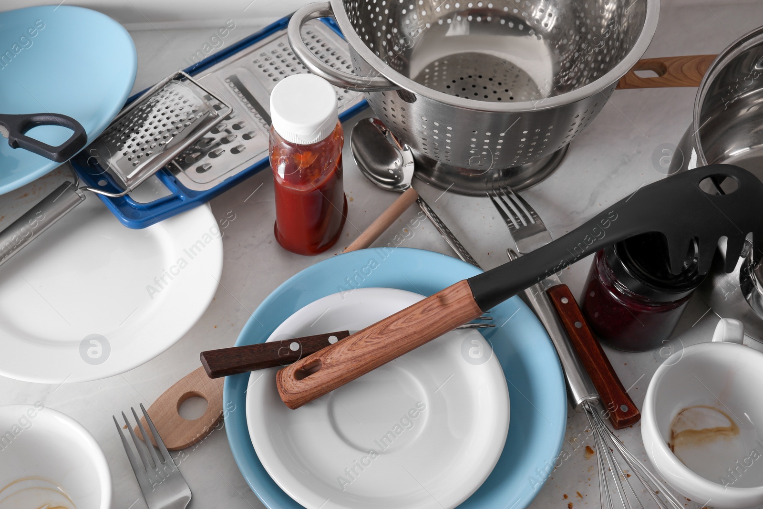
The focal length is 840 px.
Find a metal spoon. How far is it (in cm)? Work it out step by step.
Location: (392, 178)
Edges: (358, 121), (478, 266)
Size in the image = sqrt((478 - 358)**2 + (266 - 121)**2) = 188 px
Actual size ~ 14.6 cm
Depth = focal length * actual size / size in the image = 840 * 14.6 / 188 = 65.2 cm
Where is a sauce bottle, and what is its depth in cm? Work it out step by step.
Location: (306, 164)
Edges: (303, 74), (311, 254)
Size in the image = sqrt((311 - 303)**2 + (254 - 74)**2) = 180 px
Actual size ~ 12.0 cm
Depth = focal length * actual size / size in the image = 840 * 12.0 / 180 = 56.0 cm
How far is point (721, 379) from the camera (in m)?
0.525
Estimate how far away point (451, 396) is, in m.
0.535
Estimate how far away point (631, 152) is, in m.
0.689
